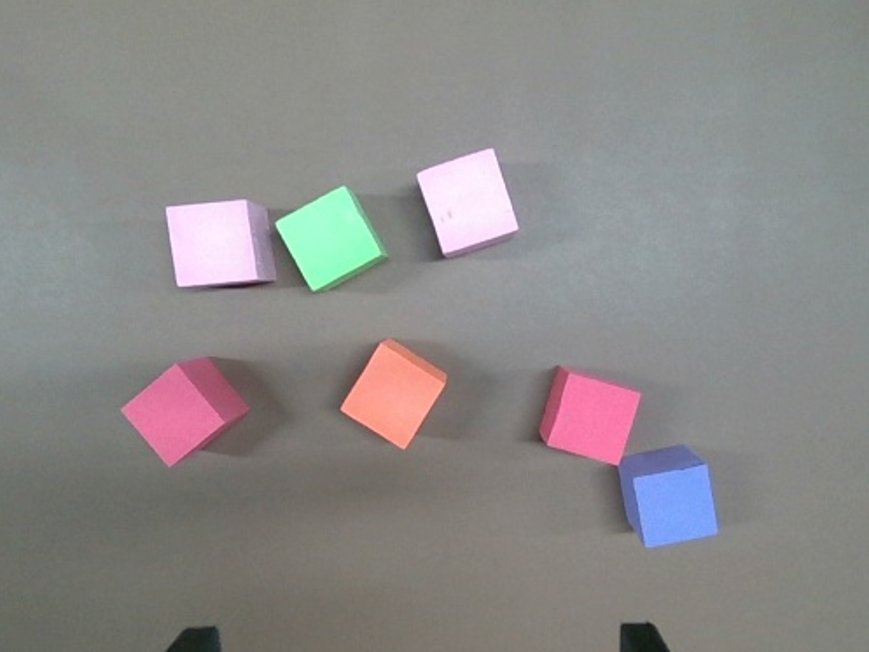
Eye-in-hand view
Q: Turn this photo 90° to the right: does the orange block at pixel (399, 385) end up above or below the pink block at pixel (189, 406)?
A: below
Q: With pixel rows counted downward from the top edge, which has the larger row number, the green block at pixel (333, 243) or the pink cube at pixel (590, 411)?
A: the pink cube
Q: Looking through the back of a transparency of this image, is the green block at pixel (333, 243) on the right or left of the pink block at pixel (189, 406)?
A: left
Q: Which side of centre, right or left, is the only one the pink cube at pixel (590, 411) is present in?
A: right
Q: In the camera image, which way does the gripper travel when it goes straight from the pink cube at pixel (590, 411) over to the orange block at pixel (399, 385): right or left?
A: left
